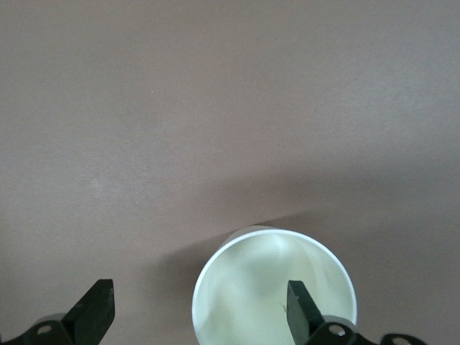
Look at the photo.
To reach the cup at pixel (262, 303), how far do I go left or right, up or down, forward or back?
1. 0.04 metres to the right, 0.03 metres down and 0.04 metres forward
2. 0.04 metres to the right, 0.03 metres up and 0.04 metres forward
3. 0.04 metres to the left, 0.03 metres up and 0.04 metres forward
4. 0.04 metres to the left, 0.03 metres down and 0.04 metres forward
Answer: 1. 0.04 metres to the right, 0.03 metres down and 0.04 metres forward
